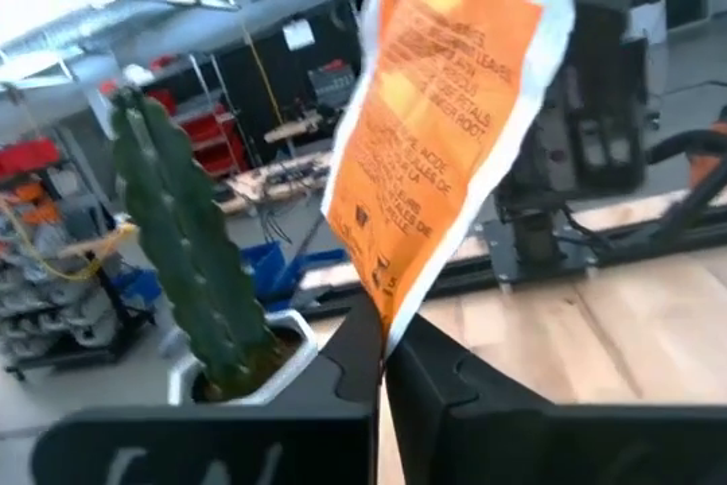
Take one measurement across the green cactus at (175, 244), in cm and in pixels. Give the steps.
Real size: about 5.8 cm
Edges: (148, 256), (224, 225)
Size in pixels = sqrt((224 - 148)^2 + (256 - 225)^2) = 82 px
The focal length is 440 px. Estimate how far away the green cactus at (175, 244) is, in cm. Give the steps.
Distance from the camera = focal length * real size / size in pixels = 440 * 5.8 / 82 = 31.1 cm
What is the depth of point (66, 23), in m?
4.56
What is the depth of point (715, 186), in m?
0.50
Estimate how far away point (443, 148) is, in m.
0.09
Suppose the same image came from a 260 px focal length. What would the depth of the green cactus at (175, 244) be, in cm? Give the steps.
Distance from the camera = focal length * real size / size in pixels = 260 * 5.8 / 82 = 18.4 cm
